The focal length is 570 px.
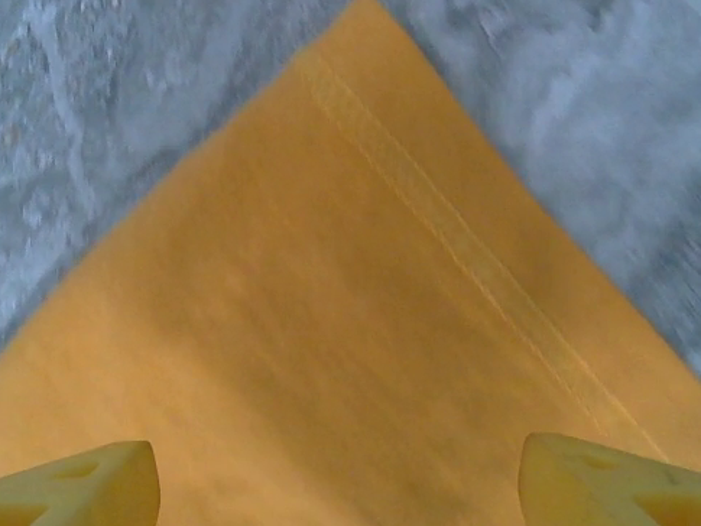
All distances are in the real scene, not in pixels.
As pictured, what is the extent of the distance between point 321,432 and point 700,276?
0.280 feet

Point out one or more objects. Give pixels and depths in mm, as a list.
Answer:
- t-shirt [346, 268]: 125 mm

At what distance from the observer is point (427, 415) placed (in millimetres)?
125

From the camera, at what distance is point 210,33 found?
12.8 cm

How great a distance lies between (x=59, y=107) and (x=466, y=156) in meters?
0.10

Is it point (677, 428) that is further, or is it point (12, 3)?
point (12, 3)

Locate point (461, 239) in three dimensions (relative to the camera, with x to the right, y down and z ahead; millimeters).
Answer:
(24, -5, 120)

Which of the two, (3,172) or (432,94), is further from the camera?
(3,172)

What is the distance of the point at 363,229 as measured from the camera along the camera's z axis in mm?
124

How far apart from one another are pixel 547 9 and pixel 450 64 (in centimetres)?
2.1

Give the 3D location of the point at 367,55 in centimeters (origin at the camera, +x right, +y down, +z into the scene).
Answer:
(0.4, -4.5, 12.0)

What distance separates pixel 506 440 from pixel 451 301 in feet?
0.10

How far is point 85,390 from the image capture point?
0.463ft

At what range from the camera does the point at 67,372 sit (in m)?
0.14

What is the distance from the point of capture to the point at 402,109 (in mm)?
120

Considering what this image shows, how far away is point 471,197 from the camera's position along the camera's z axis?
0.391 feet

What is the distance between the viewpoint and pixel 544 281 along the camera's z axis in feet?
0.39
